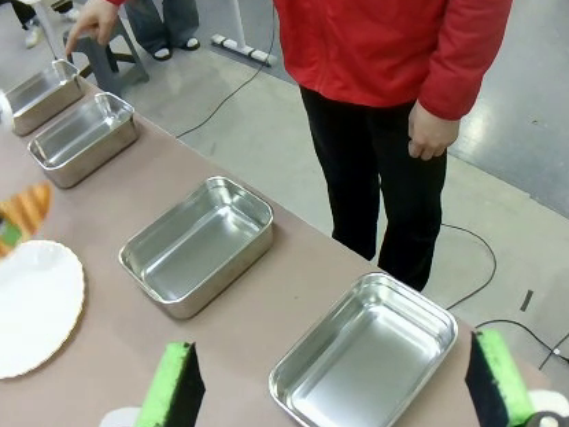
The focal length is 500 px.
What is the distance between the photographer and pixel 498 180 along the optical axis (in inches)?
70.97

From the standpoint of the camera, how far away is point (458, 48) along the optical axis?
0.619m

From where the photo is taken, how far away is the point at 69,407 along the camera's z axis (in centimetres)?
52.8

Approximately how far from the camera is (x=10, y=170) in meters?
0.849

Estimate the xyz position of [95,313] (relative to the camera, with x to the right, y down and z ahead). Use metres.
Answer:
(-0.251, 0.132, 0.614)

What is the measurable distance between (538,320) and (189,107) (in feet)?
6.026

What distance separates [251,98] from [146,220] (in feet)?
5.791

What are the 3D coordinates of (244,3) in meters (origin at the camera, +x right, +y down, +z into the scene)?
(-0.269, -1.364, 3.021)

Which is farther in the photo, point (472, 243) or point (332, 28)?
point (472, 243)

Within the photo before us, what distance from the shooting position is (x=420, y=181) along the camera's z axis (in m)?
1.026

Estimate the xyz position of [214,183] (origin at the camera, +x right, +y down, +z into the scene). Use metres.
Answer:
(-0.096, -0.041, 0.669)

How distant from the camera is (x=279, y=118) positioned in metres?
2.241

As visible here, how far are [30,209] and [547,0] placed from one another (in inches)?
131.24

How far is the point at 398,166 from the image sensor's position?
1.000 metres

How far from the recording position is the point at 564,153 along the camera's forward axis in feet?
6.080

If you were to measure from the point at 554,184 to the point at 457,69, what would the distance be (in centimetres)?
139.4

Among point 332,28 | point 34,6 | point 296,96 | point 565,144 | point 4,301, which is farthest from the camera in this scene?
point 296,96

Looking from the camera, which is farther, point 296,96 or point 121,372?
point 296,96

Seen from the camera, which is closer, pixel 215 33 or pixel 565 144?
pixel 565 144

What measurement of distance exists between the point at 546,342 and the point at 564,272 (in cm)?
29.0

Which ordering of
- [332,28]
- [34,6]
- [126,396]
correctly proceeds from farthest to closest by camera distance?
1. [34,6]
2. [332,28]
3. [126,396]

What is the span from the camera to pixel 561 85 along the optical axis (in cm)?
215.7

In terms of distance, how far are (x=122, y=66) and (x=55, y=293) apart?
8.026 feet
